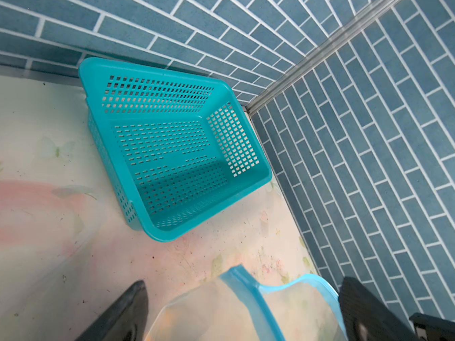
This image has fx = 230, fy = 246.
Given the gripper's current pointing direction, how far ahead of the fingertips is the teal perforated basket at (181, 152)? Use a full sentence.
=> The approach depth from the fingertips to the teal perforated basket is about 40.0 centimetres.
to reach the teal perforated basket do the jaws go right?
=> nope
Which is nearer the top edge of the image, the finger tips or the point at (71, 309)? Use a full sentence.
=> The finger tips are nearer the top of the image than the point at (71, 309).
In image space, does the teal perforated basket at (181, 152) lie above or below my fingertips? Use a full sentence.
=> In the image, the teal perforated basket at (181, 152) is above the fingertips.
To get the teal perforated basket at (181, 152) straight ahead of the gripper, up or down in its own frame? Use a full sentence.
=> To aim directly at the teal perforated basket at (181, 152), the end effector must shift, in its own frame, down.
